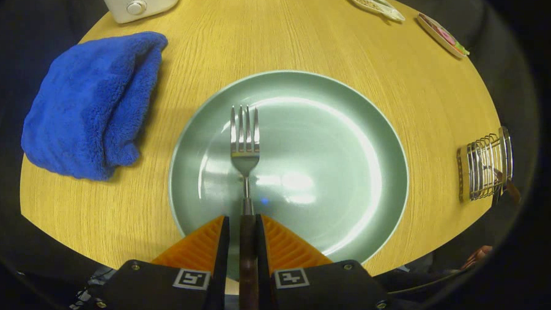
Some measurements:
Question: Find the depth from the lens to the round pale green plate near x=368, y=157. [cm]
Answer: The z-distance from the camera to the round pale green plate near x=368, y=157 is 16.9 centimeters.

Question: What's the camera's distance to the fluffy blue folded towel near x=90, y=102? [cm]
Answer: The depth of the fluffy blue folded towel near x=90, y=102 is 9.1 centimeters.

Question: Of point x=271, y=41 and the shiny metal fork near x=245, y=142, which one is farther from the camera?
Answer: Depth comparison of the shiny metal fork near x=245, y=142 and point x=271, y=41: the farther is point x=271, y=41.

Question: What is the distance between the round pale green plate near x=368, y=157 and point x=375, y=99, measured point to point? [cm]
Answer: A string stretched from the round pale green plate near x=368, y=157 to point x=375, y=99 would measure 8.8 centimeters.

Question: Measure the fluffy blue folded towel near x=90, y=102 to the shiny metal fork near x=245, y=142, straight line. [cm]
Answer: The segment joining the fluffy blue folded towel near x=90, y=102 and the shiny metal fork near x=245, y=142 has a length of 12.5 centimeters.

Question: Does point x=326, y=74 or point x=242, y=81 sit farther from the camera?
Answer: Of point x=326, y=74 and point x=242, y=81, the one farther from the camera is point x=326, y=74.

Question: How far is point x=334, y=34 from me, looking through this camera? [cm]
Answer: Point x=334, y=34 sits 23.3 centimeters from the camera.

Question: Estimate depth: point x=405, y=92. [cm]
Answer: The camera is separated from point x=405, y=92 by 21.8 centimeters.

